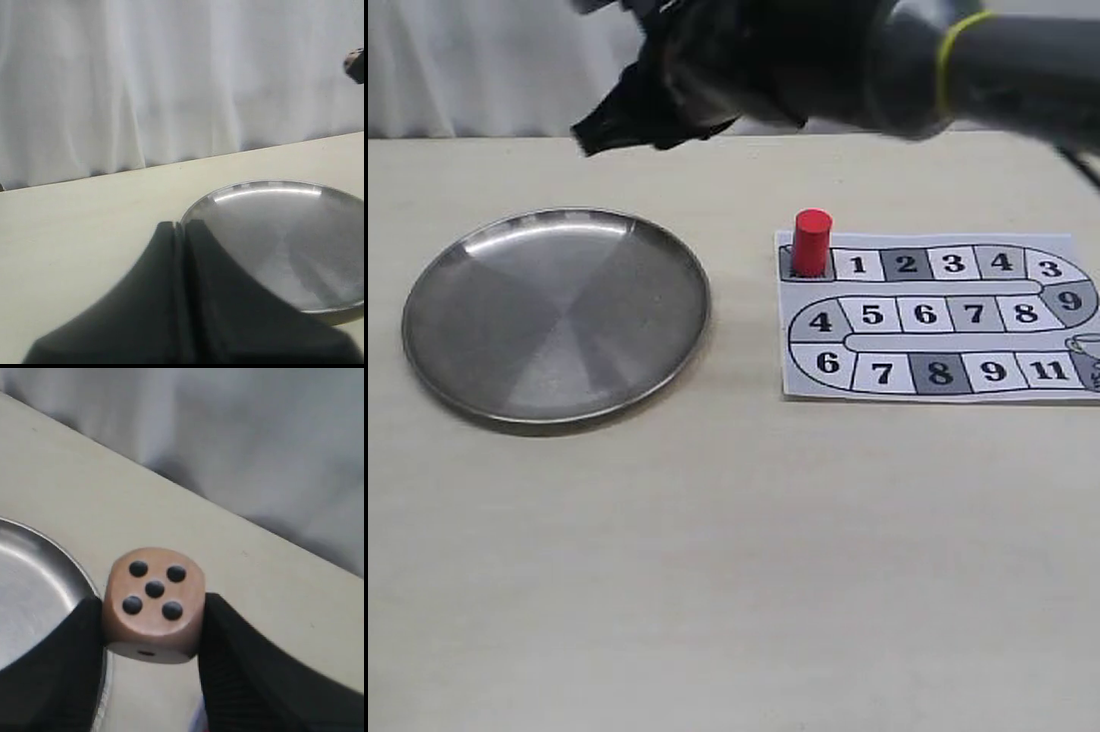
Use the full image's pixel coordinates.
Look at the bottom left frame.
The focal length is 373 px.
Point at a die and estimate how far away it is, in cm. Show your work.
Location: (154, 611)
Edges: (105, 597), (203, 612)
Size in the image = √((203 - 105)² + (612 - 597)²) = 99 px
Real size ≈ 2.8 cm
Distance from the camera = focal length × real size / size in the image = 373 × 2.8 / 99 = 10.5 cm
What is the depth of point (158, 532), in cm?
39.4
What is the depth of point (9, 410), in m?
0.432
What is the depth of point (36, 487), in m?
0.385
